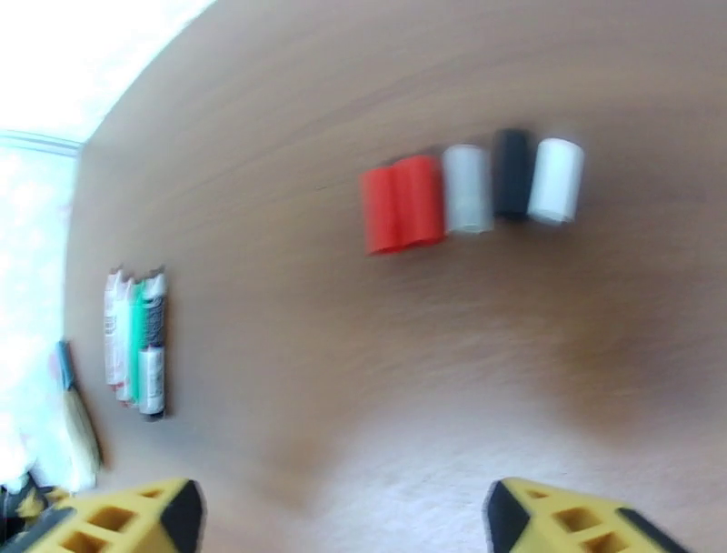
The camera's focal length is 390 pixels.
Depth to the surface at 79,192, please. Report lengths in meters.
0.549 meters.

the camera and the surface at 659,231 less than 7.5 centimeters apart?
No.

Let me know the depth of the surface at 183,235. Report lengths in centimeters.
28.8 centimeters.

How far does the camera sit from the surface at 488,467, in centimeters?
14.9 centimeters.

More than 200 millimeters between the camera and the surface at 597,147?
No.

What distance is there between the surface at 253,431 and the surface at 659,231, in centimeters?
24.8 centimeters.

